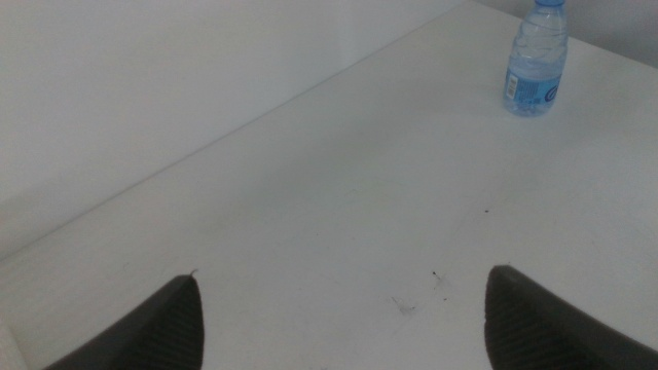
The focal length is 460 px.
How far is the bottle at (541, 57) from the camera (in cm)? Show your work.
True size: about 6.2 cm
Edges: (512, 50), (564, 63)
Size in pixels = sqrt((564 - 512)^2 + (63 - 50)^2) = 54 px
Distance from the camera = focal length * true size / size in pixels = 460 * 6.2 / 54 = 52.8 cm
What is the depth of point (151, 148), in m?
0.613
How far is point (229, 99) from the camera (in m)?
0.644
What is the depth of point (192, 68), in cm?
58.5
